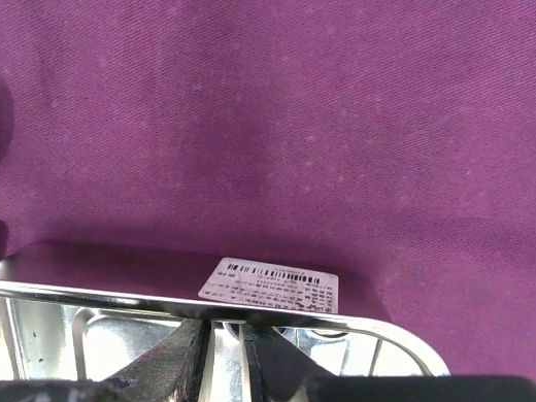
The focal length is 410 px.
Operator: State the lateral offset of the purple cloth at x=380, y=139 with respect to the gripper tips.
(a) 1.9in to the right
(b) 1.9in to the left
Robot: a
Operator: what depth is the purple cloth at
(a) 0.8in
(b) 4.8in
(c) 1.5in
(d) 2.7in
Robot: b
